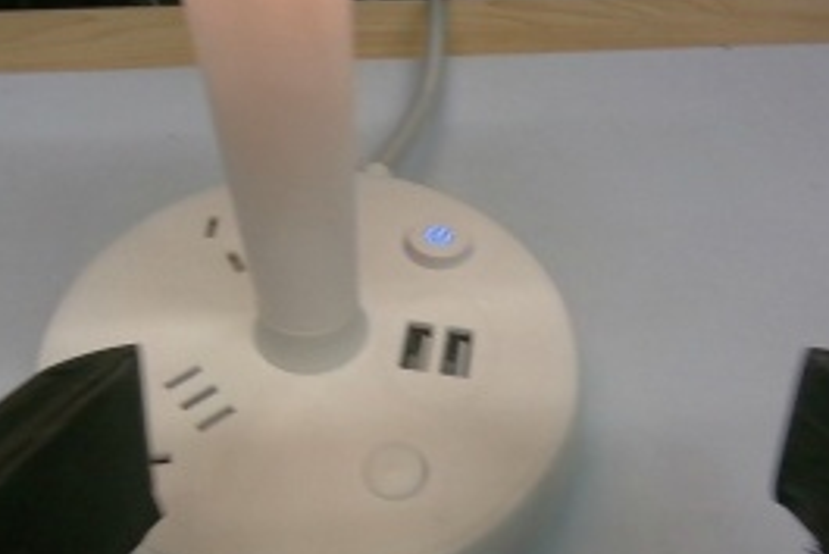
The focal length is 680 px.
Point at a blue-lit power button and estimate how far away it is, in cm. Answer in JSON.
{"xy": [439, 248], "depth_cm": 15.7}
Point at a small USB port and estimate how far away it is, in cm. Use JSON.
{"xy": [458, 352], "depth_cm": 14.2}
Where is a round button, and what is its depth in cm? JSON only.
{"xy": [392, 467], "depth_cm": 12.5}
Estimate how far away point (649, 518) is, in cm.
15.1
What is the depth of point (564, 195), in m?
0.221
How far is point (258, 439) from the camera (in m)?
0.127
